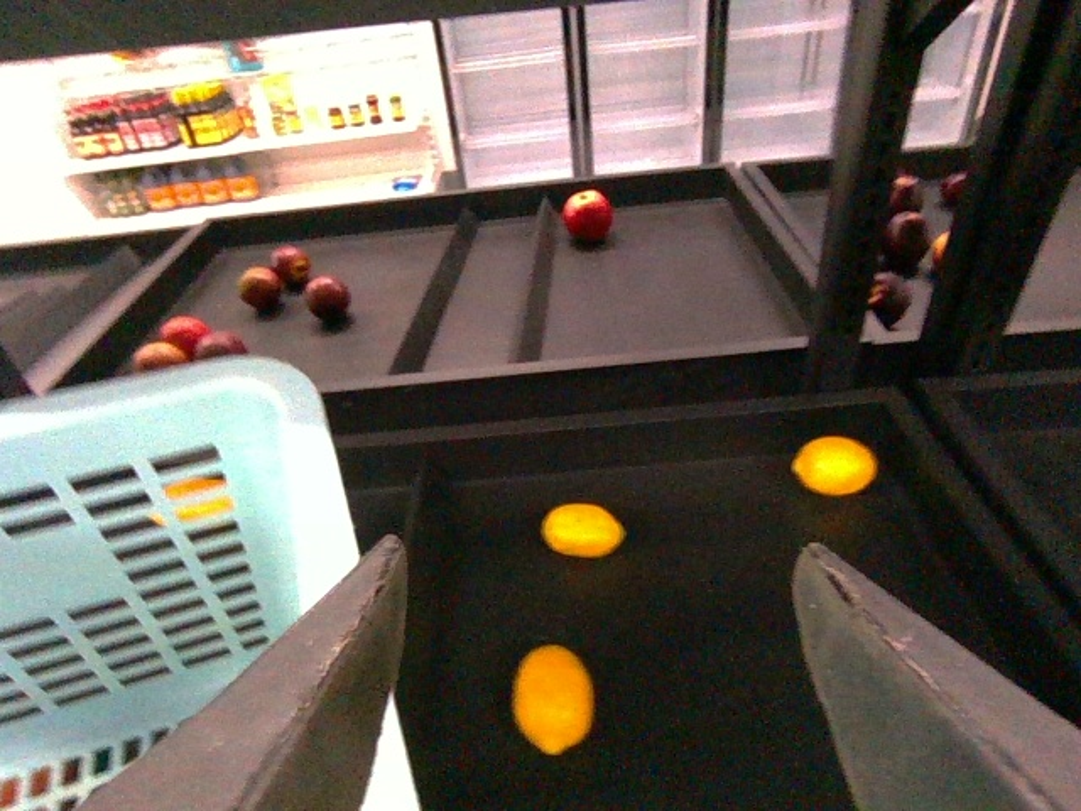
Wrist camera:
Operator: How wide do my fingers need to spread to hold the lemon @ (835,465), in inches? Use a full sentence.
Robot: A gripper closing on the lemon @ (835,465) needs an opening of about 3.6 in.
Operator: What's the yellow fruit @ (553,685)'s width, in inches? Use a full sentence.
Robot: The yellow fruit @ (553,685) is approximately 2.7 in in width.
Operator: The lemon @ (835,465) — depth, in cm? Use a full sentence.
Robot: The z-distance from the camera to the lemon @ (835,465) is 74.9 cm.
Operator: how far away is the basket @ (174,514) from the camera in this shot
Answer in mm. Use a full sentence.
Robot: The basket @ (174,514) has a depth from the camera of 298 mm.
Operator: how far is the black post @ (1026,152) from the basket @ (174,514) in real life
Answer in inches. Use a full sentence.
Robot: Between the basket @ (174,514) and the black post @ (1026,152), the distance is 31.8 in.
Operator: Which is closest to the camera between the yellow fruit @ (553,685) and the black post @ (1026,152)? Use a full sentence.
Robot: Of the yellow fruit @ (553,685) and the black post @ (1026,152), the camera is closer to the yellow fruit.
